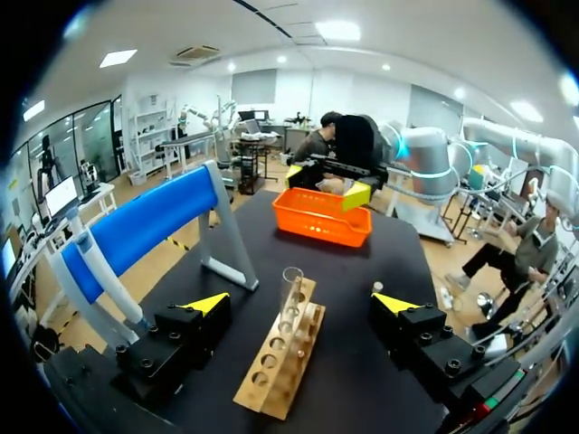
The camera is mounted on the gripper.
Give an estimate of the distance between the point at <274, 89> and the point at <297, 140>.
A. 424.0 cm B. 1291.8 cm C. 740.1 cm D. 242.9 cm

D

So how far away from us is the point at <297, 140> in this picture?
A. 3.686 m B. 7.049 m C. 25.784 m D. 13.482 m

A

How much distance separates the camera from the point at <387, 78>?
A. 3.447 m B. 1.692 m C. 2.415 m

A

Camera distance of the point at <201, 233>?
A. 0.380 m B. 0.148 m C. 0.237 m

A

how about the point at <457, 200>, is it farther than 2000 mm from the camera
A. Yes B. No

A

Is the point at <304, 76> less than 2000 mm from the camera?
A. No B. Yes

A

